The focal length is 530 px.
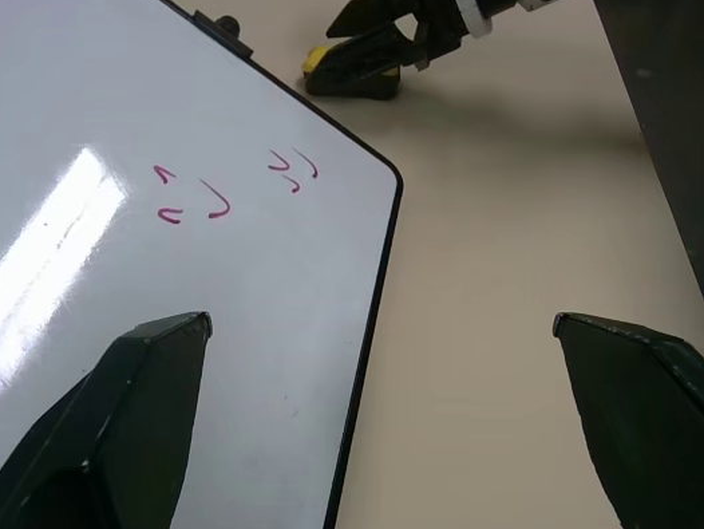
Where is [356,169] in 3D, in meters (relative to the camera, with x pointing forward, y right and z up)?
(0.273, 0.002, 0.048)

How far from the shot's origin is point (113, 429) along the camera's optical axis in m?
0.062

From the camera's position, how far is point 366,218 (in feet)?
0.851

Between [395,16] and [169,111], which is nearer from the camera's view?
[169,111]

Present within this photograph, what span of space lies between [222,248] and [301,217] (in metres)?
0.045

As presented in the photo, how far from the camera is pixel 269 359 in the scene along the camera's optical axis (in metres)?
0.190

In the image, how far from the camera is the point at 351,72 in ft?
1.114

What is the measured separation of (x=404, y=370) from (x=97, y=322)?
0.421ft

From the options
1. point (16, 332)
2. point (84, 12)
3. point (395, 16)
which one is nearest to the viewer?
point (16, 332)

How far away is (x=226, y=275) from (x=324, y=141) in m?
0.103

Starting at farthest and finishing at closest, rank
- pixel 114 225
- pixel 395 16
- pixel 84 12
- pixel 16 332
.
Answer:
pixel 395 16, pixel 84 12, pixel 114 225, pixel 16 332

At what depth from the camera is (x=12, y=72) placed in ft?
0.601

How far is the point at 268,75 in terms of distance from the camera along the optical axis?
0.878 ft

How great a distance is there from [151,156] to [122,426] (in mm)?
157

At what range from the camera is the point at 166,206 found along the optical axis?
19.4 cm

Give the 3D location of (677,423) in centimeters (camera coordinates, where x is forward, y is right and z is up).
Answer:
(6.9, 4.3, -2.1)

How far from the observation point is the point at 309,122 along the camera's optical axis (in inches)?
10.56

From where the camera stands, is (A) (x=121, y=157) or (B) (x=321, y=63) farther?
(B) (x=321, y=63)

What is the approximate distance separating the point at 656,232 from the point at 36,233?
0.969ft

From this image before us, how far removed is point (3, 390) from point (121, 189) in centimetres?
7.8

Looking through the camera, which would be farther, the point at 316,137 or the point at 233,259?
the point at 316,137

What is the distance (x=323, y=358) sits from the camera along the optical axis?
0.205 metres

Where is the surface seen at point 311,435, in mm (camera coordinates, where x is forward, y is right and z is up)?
(186, -15, -61)
